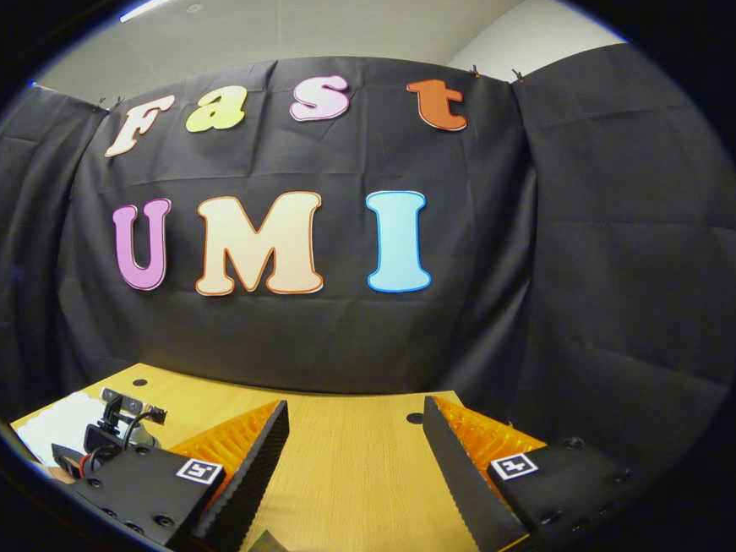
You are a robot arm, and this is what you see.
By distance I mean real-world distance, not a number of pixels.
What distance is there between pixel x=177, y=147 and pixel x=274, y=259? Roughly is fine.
57 centimeters
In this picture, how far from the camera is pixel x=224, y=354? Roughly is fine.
67 centimeters
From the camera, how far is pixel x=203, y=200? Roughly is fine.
64 centimeters
